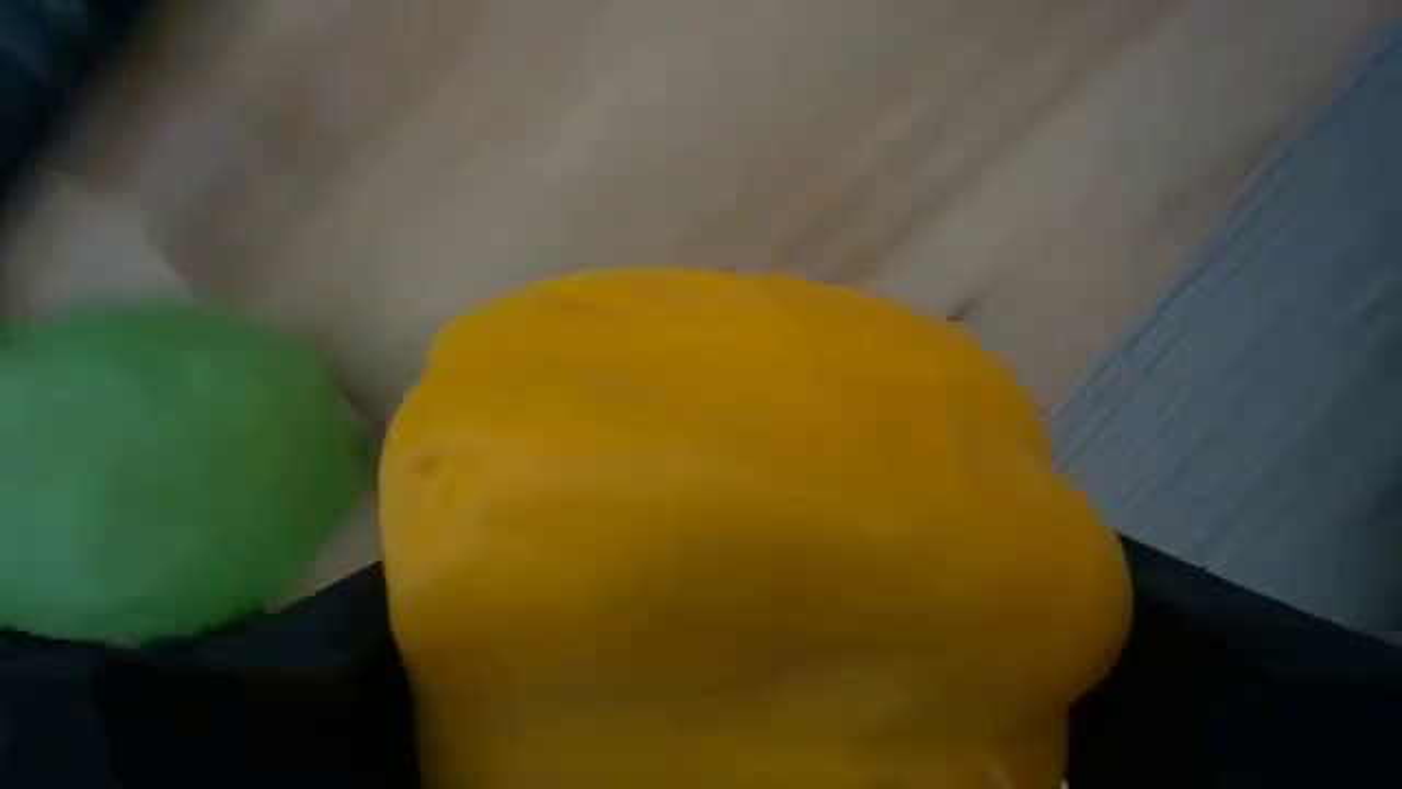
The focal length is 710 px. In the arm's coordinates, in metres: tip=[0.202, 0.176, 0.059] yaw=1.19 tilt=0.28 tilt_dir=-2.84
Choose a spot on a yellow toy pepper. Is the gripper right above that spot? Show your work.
Yellow toy pepper: at (745, 527)
Going straight down, the gripper lands at: (771, 523)
Error right in the image: about 0.002 m
Error up in the image: about 0.014 m
Image right, in the arm's axes = (cos(yaw), sin(yaw)) = (cos(1.19), sin(1.19)) = (0.372, 0.928)
Image up, in the arm's axes = (-sin(yaw), cos(yaw)) = (-0.928, 0.372)
Move = error right * image right + error up * image up = 0.002 * (0.372, 0.928) + 0.014 * (-0.928, 0.372) = (-0.012, 0.007) m
New position = tip + move = (0.202, 0.176) + (-0.012, 0.007) = (0.190, 0.183) m
Length of the move = sqrt((-0.012)^2 + 0.007^2) = 0.014 m
Lined up (within 0.02 m)? 0.014 < 0.02, so yes
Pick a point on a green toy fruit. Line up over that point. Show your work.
Green toy fruit: at (152, 474)
Going straight down, the gripper lands at: (771, 523)
Error right in the image: about -0.137 m
Error up in the image: about -0.002 m
Image right, in the arm's axes = (cos(yaw), sin(yaw)) = (cos(1.19), sin(1.19)) = (0.372, 0.928)
Image up, in the arm's axes = (-sin(yaw), cos(yaw)) = (-0.928, 0.372)
Move = error right * image right + error up * image up = -0.137 * (0.372, 0.928) + (-0.002) * (-0.928, 0.372) = (-0.049, -0.128) m
New position = tip + move = (0.202, 0.176) + (-0.049, -0.128) = (0.153, 0.048) m
Length of the move = sqrt((-0.049)^2 + (-0.128)^2) = 0.137 m
Lined up to begin with (within 0.02 m)? 0.137 >= 0.02, so no
